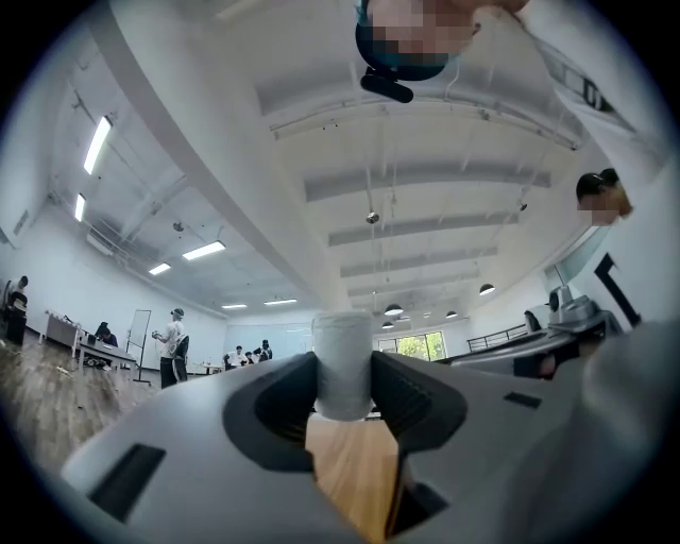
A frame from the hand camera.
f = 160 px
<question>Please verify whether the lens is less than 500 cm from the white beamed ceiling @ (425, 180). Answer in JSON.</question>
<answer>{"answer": true}</answer>
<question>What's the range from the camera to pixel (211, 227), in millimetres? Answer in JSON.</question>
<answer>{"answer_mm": 2918}</answer>
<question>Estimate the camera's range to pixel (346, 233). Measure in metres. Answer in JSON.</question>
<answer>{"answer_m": 3.73}</answer>
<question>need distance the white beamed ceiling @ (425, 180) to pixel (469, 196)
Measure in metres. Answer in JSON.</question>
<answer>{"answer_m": 1.39}</answer>
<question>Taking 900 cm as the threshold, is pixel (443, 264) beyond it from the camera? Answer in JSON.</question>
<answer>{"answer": false}</answer>
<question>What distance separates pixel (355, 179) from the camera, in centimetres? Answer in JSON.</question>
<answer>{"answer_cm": 243}</answer>
